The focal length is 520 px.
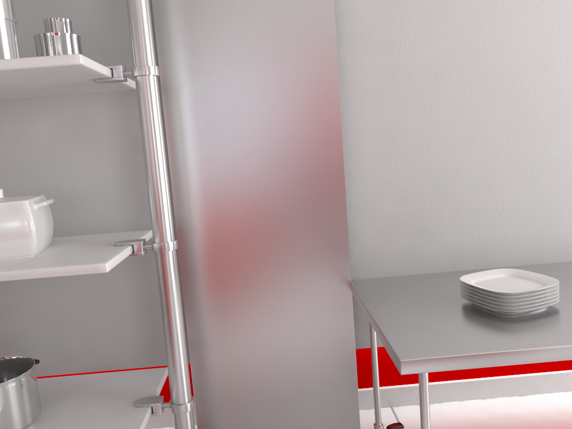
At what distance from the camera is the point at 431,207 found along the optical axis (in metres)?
1.90

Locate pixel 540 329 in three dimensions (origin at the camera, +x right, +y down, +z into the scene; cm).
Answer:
(63, 28, 128)

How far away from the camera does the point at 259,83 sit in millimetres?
1752

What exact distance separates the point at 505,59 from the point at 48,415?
6.31 feet

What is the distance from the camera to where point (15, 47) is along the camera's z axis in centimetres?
133

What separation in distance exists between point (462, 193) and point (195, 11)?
3.70 ft

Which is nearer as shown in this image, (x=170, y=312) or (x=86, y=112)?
(x=170, y=312)

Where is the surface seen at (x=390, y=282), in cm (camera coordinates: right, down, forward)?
(36, 24, 180)

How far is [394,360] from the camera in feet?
4.02

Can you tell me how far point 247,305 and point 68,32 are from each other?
41.1 inches

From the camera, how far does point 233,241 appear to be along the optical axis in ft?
5.96

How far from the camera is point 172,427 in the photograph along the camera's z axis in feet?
7.42

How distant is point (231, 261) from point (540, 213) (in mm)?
1145

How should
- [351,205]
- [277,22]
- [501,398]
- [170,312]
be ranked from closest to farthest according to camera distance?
[170,312]
[277,22]
[351,205]
[501,398]

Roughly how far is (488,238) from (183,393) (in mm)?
1206

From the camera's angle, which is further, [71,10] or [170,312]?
[71,10]

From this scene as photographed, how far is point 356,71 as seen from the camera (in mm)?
1827

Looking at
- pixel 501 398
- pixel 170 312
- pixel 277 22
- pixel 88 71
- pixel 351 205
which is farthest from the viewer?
pixel 501 398

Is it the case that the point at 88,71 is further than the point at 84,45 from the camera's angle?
No

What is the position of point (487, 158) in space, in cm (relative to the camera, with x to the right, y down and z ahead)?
(73, -20, 188)

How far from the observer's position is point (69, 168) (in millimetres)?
1832

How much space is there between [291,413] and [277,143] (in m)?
0.99

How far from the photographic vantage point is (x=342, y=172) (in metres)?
1.80
